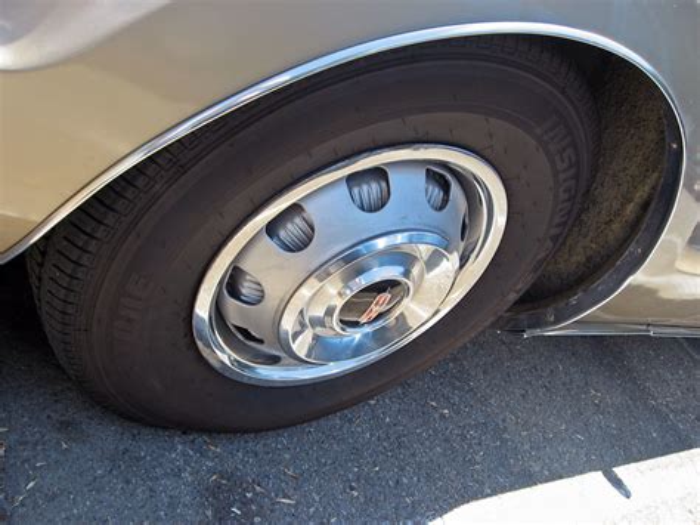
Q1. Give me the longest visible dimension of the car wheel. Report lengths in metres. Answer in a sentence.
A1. It comes to about 0.67 metres.

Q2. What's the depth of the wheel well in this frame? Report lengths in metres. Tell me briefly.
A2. Depth: 1.66 metres.

